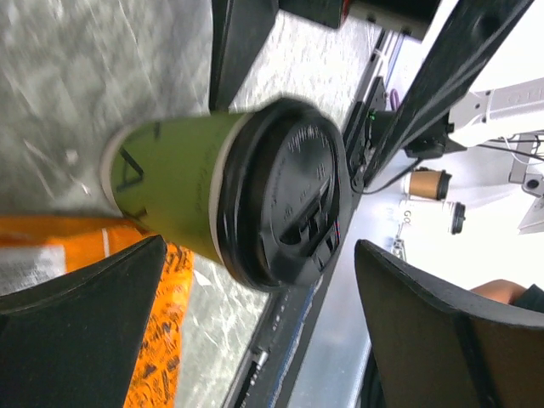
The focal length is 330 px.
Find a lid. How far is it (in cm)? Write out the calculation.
Position in the image: (286, 193)
Opposite edges: (270, 289), (302, 102)
Size in pixels = √((302 − 270)² + (289 − 102)²) = 190 px
Real size ≈ 8.1 cm
Depth = focal length × real size / size in pixels = 330 × 8.1 / 190 = 14.1 cm
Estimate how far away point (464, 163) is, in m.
1.08
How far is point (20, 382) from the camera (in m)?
0.07
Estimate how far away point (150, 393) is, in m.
0.21
